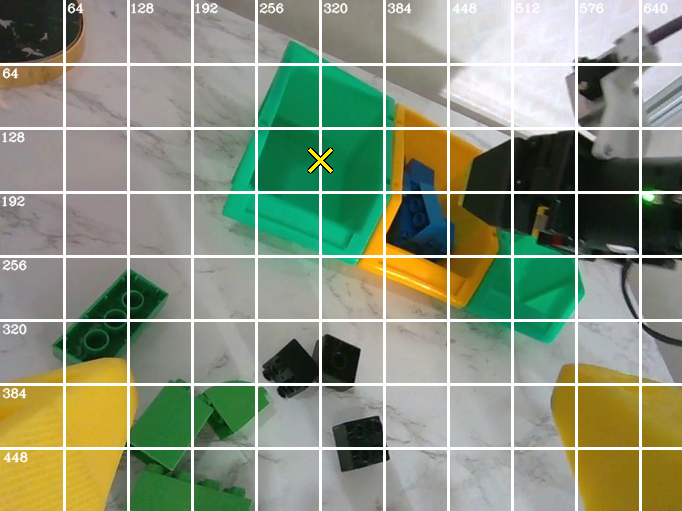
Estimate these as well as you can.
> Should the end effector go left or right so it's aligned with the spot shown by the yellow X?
left
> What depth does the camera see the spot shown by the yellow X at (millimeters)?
445
